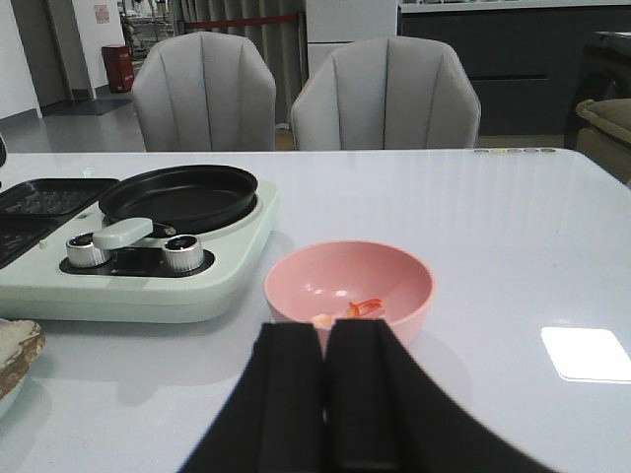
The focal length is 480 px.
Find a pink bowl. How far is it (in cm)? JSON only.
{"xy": [347, 285], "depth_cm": 43.2}
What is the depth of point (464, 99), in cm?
117.2
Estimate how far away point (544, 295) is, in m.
0.452
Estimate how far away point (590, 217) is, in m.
0.597
